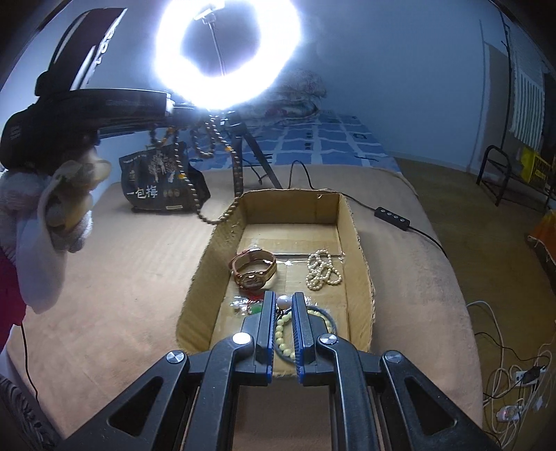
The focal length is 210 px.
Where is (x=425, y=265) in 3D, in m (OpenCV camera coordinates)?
(0.227, 0.038, 0.275)

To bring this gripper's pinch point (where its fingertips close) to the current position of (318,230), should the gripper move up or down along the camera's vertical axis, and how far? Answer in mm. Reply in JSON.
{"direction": "up", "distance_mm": 54}

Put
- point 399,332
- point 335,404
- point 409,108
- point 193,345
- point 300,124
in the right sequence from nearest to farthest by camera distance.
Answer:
point 335,404 → point 193,345 → point 399,332 → point 300,124 → point 409,108

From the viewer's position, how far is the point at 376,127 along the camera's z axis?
4.376 feet

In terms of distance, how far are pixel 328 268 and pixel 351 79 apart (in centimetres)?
150.6

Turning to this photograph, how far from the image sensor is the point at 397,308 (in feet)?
0.760

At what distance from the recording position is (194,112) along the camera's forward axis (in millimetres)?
149

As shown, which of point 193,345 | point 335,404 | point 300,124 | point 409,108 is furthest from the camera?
point 409,108

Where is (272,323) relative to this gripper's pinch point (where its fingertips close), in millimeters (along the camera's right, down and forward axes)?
(-4, 0, -40)

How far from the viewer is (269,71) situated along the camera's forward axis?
24.6 cm

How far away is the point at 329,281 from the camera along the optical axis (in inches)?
10.48

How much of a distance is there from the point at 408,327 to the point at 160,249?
412 mm

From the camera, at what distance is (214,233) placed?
272 mm

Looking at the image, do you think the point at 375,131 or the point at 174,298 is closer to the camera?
the point at 174,298

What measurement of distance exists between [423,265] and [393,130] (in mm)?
1523

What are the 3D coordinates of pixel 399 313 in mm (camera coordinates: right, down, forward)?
(149, 90, 227)

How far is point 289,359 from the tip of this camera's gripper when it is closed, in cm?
10.7

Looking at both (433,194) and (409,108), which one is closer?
(433,194)

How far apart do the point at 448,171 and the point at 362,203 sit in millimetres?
1618

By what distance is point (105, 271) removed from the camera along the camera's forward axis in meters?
0.319

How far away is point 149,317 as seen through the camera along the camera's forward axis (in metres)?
0.247

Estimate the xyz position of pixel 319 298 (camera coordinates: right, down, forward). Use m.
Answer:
(0.050, 0.070, 0.254)

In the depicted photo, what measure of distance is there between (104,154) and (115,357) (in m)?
0.750

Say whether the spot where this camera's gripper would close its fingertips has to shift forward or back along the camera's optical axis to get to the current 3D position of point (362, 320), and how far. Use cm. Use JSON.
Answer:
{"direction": "forward", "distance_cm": 5.7}

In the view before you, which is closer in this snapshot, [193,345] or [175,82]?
[193,345]

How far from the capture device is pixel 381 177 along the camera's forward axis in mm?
494

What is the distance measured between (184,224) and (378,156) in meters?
0.633
